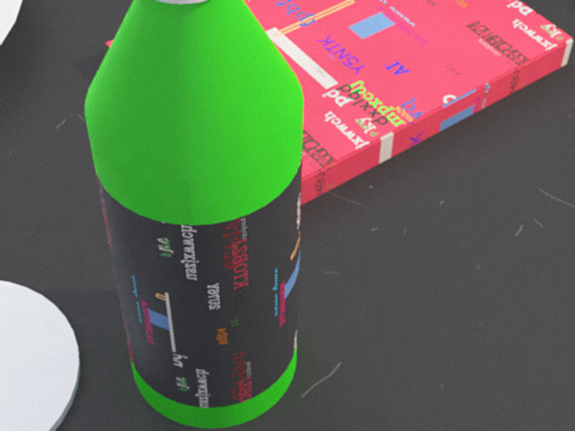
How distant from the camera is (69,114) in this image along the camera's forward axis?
50.5cm

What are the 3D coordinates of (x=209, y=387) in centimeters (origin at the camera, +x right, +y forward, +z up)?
(-2.8, 36.8, -6.2)

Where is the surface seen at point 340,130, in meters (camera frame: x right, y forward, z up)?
(0.024, 0.475, 0.039)

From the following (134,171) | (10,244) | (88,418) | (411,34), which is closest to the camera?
(134,171)

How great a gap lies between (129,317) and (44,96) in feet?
0.634

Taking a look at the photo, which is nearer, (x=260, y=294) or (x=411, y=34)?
(x=260, y=294)

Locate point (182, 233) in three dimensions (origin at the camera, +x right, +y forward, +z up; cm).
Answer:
(-3.1, 30.5, -0.5)

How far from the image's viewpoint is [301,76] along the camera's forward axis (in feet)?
1.640

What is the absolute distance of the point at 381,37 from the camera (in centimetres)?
52.1

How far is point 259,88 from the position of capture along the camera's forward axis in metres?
0.287

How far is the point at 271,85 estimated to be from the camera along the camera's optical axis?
11.49 inches

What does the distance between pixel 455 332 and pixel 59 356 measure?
0.160 meters

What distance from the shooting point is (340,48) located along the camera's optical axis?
51.5 centimetres

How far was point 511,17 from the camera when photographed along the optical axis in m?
0.532

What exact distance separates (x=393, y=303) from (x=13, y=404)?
0.158 metres

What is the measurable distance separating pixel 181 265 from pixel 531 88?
26.9cm

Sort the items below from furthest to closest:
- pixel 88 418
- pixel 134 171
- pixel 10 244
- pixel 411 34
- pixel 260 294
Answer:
pixel 411 34 → pixel 10 244 → pixel 88 418 → pixel 260 294 → pixel 134 171

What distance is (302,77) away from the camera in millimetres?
499

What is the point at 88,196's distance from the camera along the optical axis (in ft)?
1.537

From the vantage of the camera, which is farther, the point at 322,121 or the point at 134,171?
the point at 322,121

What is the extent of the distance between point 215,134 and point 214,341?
0.091 meters

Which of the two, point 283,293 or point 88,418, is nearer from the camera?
point 283,293

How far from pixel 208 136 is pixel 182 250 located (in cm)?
4.4
